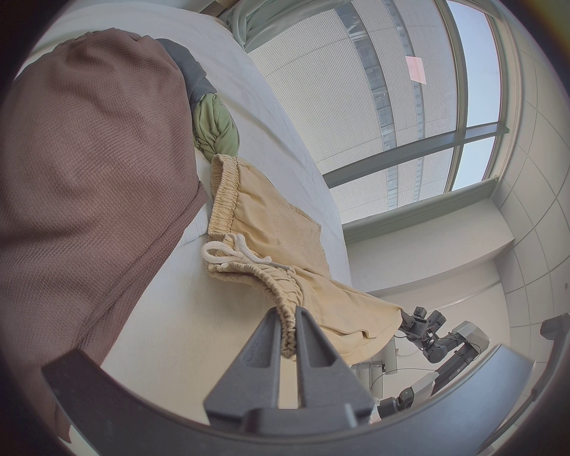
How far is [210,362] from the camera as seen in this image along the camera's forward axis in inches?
4.96

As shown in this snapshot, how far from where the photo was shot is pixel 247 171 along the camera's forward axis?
22.8cm

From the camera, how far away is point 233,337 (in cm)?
16.5

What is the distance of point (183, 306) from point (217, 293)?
0.047 meters

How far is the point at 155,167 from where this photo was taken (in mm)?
106

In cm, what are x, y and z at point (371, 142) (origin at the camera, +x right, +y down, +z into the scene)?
(80.2, -79.7, 119.4)

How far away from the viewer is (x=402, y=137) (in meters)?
1.091

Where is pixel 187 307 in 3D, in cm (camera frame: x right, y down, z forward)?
(-10.1, 8.3, 13.2)

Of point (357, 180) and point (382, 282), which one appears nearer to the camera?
point (357, 180)

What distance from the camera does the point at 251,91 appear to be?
0.443m

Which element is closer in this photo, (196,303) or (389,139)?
(196,303)

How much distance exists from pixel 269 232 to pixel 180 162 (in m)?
0.147

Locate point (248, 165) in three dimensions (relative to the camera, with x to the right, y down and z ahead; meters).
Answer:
(-0.058, -0.102, 0.237)

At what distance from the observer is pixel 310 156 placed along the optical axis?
3.704 feet

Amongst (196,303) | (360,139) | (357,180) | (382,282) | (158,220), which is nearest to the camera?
(158,220)

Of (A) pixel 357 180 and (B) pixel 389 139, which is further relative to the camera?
(A) pixel 357 180

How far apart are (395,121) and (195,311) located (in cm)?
169.0

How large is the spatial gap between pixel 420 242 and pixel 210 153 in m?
2.493

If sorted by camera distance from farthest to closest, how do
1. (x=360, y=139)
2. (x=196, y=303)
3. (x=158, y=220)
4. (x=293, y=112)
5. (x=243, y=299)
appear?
(x=360, y=139) → (x=293, y=112) → (x=243, y=299) → (x=196, y=303) → (x=158, y=220)

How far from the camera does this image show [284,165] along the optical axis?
49.4cm

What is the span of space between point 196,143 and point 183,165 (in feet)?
0.272

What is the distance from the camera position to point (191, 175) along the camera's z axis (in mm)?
149

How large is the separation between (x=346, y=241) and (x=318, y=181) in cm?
138.9
